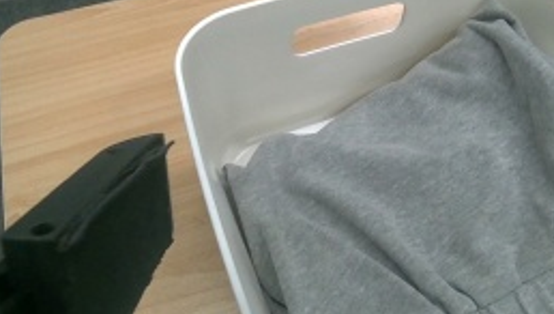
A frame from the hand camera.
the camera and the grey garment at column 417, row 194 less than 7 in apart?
No
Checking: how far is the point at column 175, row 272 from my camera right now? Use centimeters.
24.8 cm
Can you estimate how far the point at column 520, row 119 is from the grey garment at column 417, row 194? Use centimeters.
6.6 cm
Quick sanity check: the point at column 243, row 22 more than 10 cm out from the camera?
Yes
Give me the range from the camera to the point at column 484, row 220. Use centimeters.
20.1 cm
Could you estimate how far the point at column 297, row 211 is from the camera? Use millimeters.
229 mm
